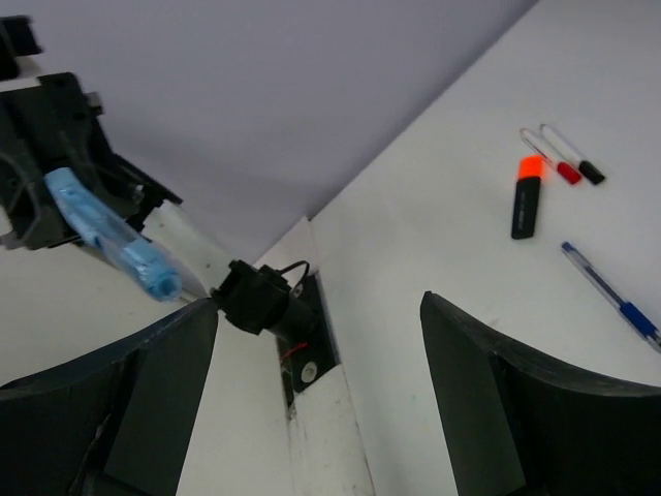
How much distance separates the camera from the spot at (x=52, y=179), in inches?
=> Its depth is about 8 in.
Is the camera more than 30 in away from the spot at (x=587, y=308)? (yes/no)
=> no
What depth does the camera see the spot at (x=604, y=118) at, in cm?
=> Roughly 43 cm.
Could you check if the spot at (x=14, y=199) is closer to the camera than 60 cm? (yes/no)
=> yes
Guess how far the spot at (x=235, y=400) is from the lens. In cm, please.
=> That's 65 cm.
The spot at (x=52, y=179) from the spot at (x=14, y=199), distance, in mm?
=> It's about 79 mm.
